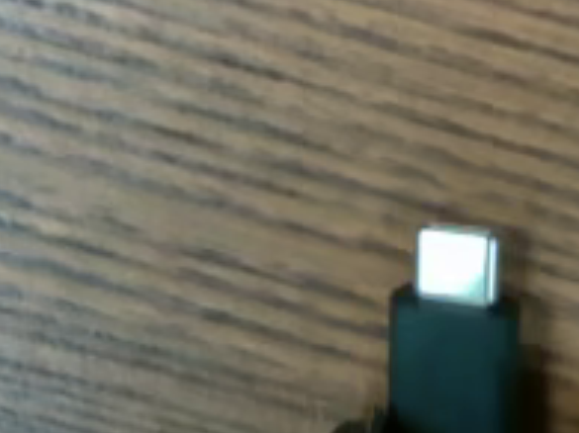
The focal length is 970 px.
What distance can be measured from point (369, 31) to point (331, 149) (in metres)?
0.012

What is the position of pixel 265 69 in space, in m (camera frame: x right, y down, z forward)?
(-0.002, -0.014, 0.091)

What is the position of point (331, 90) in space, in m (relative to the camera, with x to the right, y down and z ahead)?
(0.004, -0.012, 0.091)

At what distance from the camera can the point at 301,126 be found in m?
0.092

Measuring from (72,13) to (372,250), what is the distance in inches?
1.40

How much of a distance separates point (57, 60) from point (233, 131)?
0.057ft

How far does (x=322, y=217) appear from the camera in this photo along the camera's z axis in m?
0.094

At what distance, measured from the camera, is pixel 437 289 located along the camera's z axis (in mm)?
91

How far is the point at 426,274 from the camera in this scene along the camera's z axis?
9.1cm

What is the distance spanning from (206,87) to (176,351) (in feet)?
0.088

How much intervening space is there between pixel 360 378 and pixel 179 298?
0.064 feet

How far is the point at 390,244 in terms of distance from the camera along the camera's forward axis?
94 mm

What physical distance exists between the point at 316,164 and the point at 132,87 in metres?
0.019

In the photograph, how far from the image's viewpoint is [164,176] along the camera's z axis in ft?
0.314

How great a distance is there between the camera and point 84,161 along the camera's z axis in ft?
0.317

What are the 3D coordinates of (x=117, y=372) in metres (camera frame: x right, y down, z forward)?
(-0.016, 0.015, 0.102)

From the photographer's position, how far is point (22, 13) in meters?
0.094

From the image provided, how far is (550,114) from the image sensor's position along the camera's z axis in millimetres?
88
